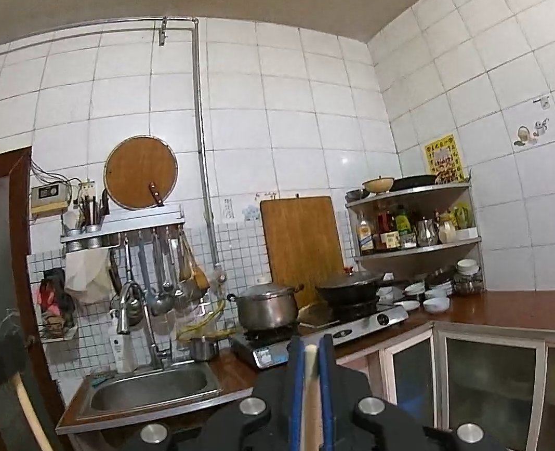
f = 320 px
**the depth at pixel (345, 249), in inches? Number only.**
71.6

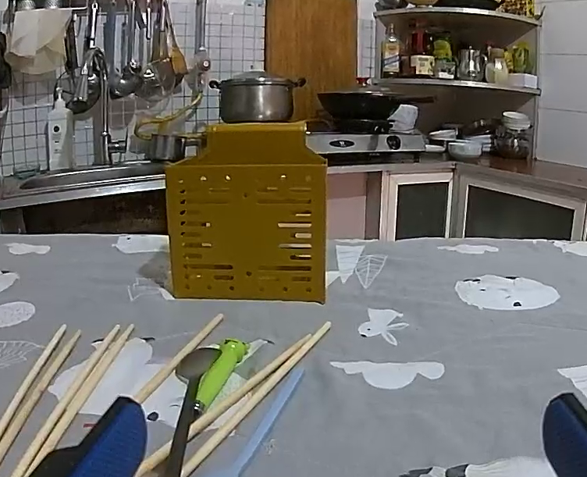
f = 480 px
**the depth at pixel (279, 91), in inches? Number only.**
58.6

